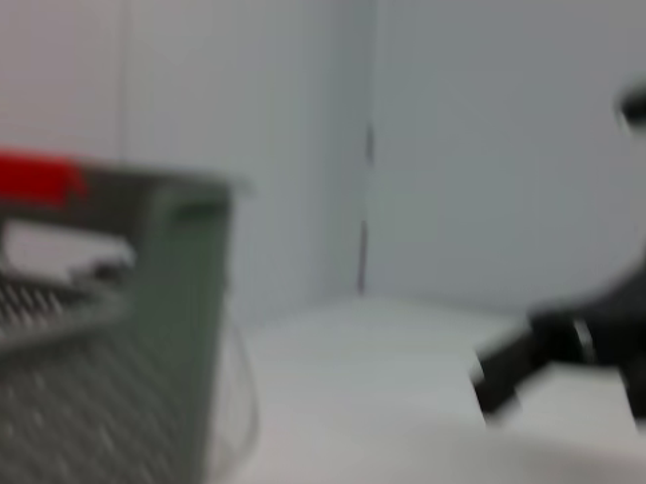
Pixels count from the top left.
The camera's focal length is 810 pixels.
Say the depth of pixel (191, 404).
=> 29.9 cm, roughly.
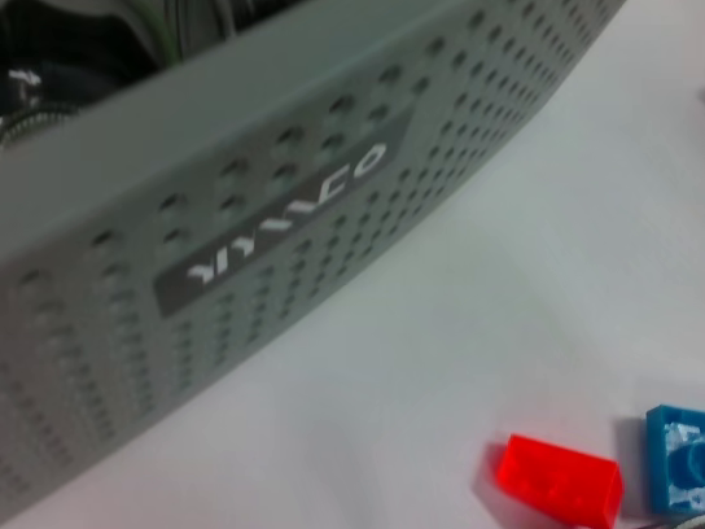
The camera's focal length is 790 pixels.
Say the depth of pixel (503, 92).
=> 20.4 cm, roughly.
